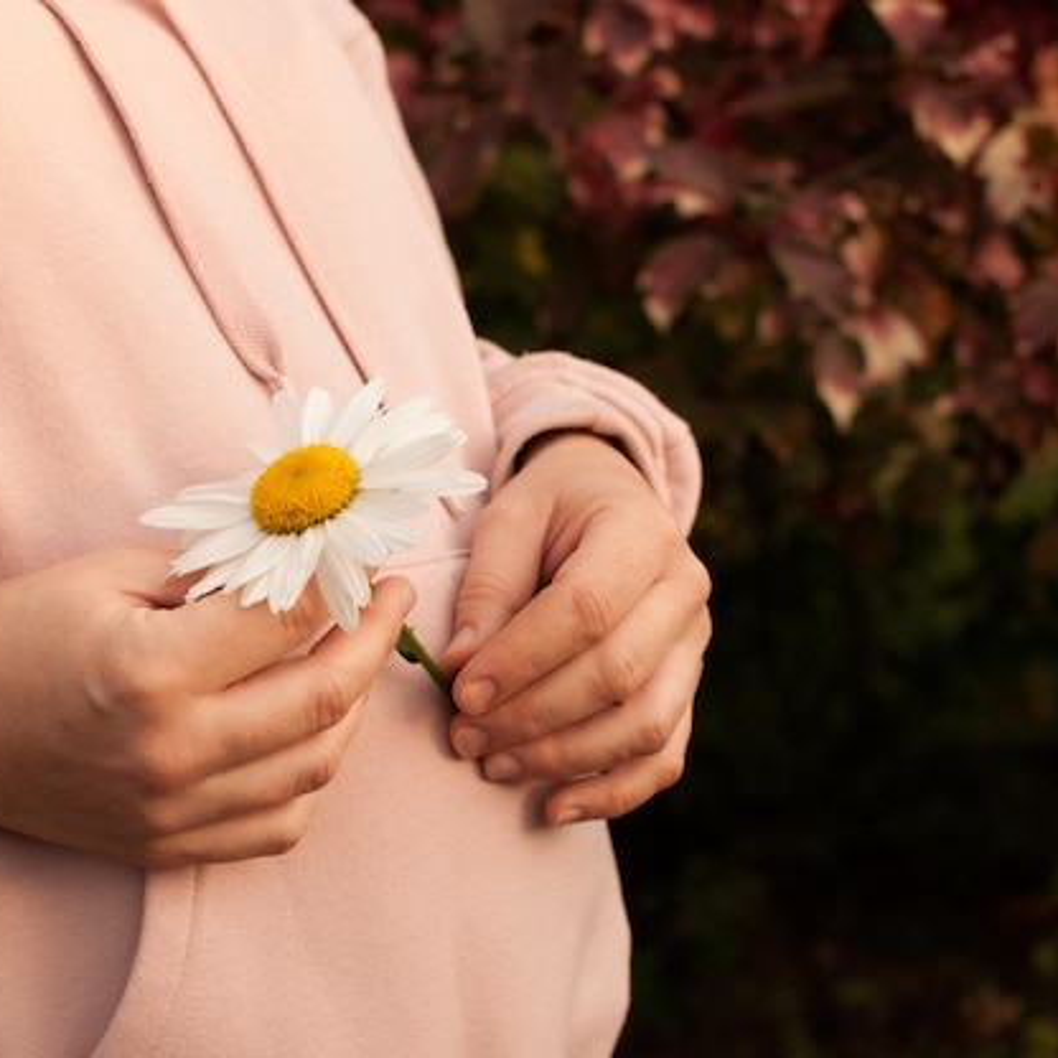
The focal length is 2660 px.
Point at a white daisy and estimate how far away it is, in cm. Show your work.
Location: (319, 502)
Edges: (174, 570), (456, 428)
Size in pixels = sqrt((456 - 174)^2 + (570 - 428)^2) = 316 px
True size ≈ 8.7 cm
Distance from the camera = focal length * true size / size in pixels = 2660 * 8.7 / 316 = 73.2 cm
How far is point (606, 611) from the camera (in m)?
0.82
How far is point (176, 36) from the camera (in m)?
0.86
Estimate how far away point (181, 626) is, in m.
0.73
